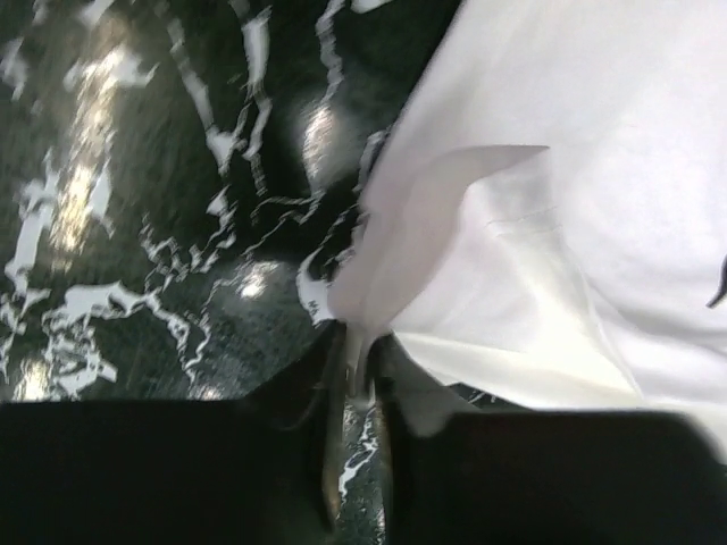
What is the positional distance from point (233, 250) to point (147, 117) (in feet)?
0.167

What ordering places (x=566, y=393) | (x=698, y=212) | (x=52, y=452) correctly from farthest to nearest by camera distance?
(x=566, y=393)
(x=698, y=212)
(x=52, y=452)

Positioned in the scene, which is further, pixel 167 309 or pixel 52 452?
pixel 167 309

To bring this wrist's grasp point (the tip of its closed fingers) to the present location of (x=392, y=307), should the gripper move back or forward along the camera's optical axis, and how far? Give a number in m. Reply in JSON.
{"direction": "forward", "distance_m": 0.030}

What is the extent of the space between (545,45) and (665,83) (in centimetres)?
5.6

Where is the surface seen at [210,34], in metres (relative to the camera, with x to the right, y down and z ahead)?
(-0.045, -0.071, 0.128)

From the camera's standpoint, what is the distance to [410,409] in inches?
2.99

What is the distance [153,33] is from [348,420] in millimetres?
176

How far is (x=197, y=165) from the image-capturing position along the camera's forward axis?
14.3 cm

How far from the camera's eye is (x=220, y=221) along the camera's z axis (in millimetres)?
154

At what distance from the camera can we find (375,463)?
23.8 cm

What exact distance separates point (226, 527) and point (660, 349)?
260 millimetres

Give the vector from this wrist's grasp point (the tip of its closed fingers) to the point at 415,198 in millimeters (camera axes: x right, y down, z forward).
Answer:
(20, -48, 15)

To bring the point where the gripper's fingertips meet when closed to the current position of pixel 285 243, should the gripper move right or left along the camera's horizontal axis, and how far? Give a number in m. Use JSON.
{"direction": "left", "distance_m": 0.028}

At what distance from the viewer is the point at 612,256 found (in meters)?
0.200

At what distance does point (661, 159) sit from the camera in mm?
183

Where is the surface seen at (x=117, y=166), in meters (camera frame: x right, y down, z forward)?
(-0.078, -0.035, 0.137)

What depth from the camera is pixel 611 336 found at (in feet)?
0.720

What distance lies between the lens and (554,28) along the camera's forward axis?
0.485 feet

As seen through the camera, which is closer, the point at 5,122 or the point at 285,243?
the point at 5,122

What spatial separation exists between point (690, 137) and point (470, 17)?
0.110 m

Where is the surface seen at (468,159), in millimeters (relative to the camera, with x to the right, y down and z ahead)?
(38, -43, 163)

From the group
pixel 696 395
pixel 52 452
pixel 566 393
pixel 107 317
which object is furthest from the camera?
pixel 696 395

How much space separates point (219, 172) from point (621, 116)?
15.2 centimetres

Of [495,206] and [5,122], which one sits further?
[495,206]

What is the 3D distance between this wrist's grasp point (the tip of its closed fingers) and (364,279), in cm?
3.0

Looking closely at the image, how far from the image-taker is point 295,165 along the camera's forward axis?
0.152m
